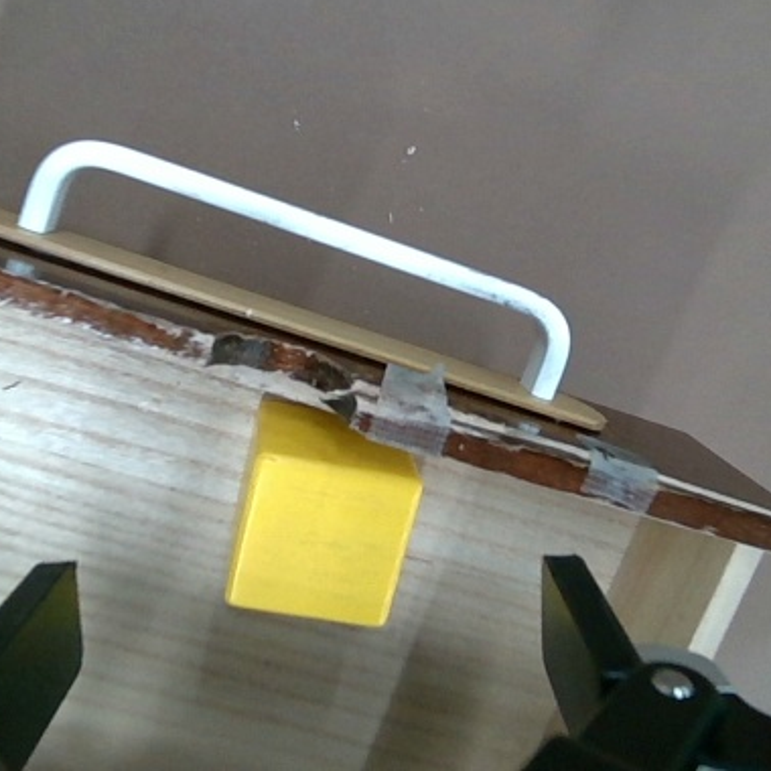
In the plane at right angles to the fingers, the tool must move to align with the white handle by 3.0 inches to the left and 3.2 inches up.
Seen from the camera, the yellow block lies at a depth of 8.8 inches.
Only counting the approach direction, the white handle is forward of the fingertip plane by 2.5 inches.
